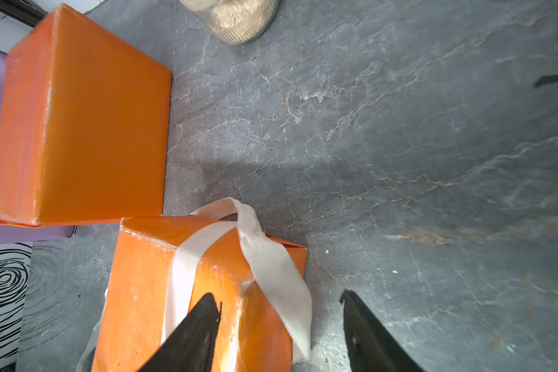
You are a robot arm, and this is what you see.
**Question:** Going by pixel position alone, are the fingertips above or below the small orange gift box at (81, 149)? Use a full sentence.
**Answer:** The fingertips appear below the small orange gift box at (81, 149) in the image.

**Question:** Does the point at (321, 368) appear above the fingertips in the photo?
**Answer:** No.

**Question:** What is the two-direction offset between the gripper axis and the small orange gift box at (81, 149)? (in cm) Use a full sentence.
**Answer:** The in-plane displacement from the gripper axis to the small orange gift box at (81, 149) amounts to 17.9 centimeters to the left and 2.7 centimeters up.

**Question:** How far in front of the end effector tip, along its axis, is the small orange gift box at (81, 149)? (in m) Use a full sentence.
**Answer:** In the pointing direction, the distance still to close between the jaws and the small orange gift box at (81, 149) is 0.118 meters.

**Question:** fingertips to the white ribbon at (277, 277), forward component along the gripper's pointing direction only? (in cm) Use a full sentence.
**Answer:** In the gripper's forward direction, the gap from the tips to the white ribbon at (277, 277) measures 2.0 centimeters.

